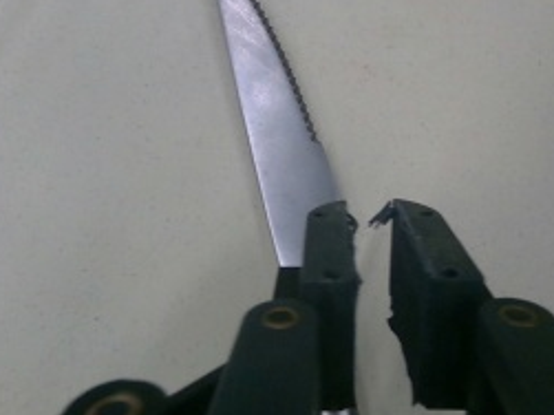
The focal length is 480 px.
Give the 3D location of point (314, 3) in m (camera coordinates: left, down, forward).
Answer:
(-0.013, -0.068, 0.158)

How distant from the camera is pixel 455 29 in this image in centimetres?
15.3

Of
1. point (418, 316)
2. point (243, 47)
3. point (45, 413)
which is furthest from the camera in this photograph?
point (243, 47)

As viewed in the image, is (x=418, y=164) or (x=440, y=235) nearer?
(x=440, y=235)

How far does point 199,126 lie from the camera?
0.15 m

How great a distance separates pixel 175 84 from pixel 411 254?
0.325 feet

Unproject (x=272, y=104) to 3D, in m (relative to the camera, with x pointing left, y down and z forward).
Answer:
(0.001, -0.032, 0.148)

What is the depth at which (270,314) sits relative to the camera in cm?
7.4

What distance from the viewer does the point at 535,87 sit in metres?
0.15

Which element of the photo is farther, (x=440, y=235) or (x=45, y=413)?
(x=45, y=413)

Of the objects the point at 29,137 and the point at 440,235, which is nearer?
the point at 440,235

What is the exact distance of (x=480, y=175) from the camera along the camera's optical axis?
0.14 metres

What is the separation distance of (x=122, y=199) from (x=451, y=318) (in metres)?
0.10

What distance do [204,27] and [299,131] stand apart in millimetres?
48

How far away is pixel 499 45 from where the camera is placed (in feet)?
0.50

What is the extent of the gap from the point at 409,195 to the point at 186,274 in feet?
0.23

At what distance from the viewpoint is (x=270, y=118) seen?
0.483ft

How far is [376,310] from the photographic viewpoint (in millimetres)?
134

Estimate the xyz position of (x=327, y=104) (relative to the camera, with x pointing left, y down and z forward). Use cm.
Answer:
(-1.6, -3.2, 14.9)

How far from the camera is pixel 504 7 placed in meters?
0.15

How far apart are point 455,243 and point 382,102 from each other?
2.97 inches

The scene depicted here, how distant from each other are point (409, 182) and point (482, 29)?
0.196 ft

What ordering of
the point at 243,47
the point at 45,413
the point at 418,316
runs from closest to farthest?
the point at 418,316
the point at 45,413
the point at 243,47
